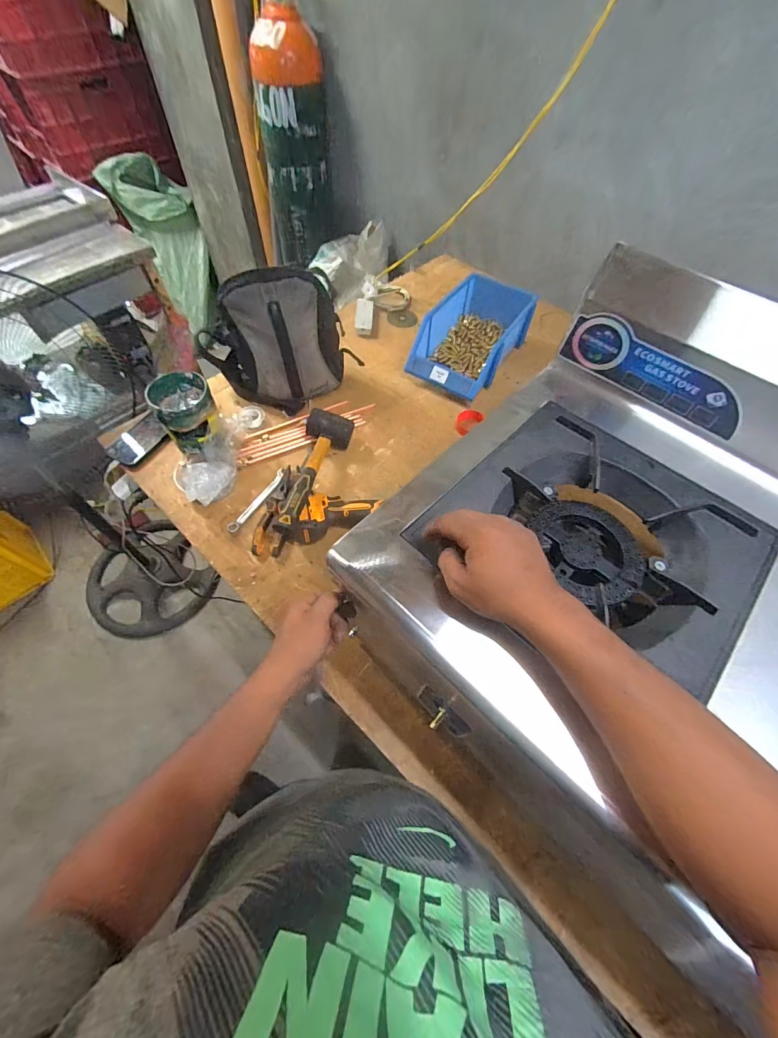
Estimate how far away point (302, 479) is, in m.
0.719
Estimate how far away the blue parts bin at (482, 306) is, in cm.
99.6
